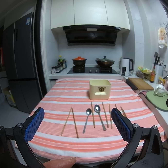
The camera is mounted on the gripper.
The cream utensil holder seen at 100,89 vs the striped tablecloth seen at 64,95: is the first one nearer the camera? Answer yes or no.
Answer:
Yes
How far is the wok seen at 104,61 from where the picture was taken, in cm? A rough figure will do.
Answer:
110 centimetres
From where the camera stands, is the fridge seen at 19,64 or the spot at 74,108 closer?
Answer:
The spot at 74,108
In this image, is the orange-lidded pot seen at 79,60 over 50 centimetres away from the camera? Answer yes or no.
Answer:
Yes
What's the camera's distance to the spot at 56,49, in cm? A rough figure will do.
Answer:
127 centimetres
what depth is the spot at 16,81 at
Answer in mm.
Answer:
1041 millimetres
